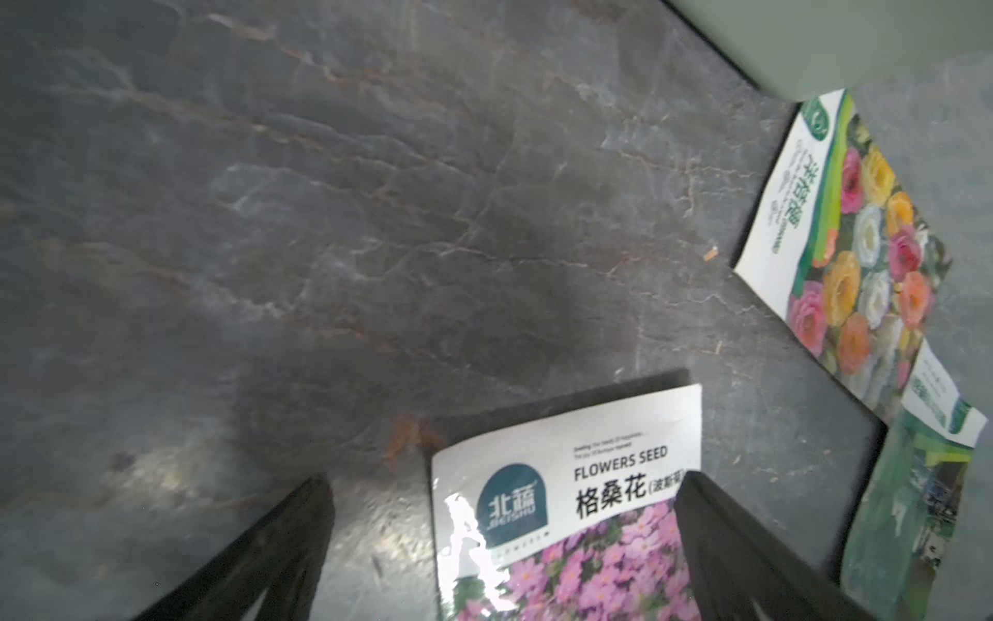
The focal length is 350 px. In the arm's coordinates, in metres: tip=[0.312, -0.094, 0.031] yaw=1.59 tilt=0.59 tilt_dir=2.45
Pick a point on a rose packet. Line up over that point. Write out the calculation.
Rose packet: at (843, 262)
Where the gripper would land: (479, 469)
Error right in the picture ≈ 0.208 m
Error up in the picture ≈ 0.067 m
Picture right, in the arm's axes = (cos(yaw), sin(yaw)) = (cos(1.59), sin(1.59)) = (-0.019, 1.000)
Picture up, in the arm's axes = (-sin(yaw), cos(yaw)) = (-1.000, -0.019)
Move = error right · picture right + error up · picture up = 0.208 · (-0.019, 1.000) + 0.067 · (-1.000, -0.019) = (-0.071, 0.207) m
Goal = tip + move = (0.312, -0.094) + (-0.071, 0.207) = (0.241, 0.113) m
Length of the move = √((-0.071)² + 0.207²) = 0.219 m
Lined up to begin with (within 0.02 m)? 0.219 ≥ 0.02, so no
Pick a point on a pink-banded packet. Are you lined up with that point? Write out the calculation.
Pink-banded packet: at (556, 533)
Where the gripper would land: (479, 469)
Error right in the picture ≈ 0.028 m
Error up in the picture ≈ -0.028 m
Picture right, in the arm's axes = (cos(yaw), sin(yaw)) = (cos(1.59), sin(1.59)) = (-0.019, 1.000)
Picture up, in the arm's axes = (-sin(yaw), cos(yaw)) = (-1.000, -0.019)
Move = error right · picture right + error up · picture up = 0.028 · (-0.019, 1.000) + (-0.028) · (-1.000, -0.019) = (0.027, 0.029) m
Goal = tip + move = (0.312, -0.094) + (0.027, 0.029) = (0.339, -0.065) m
Length of the move = √(0.027² + 0.029²) = 0.040 m
Lined up (within 0.02 m)? 0.040 ≥ 0.02, so no
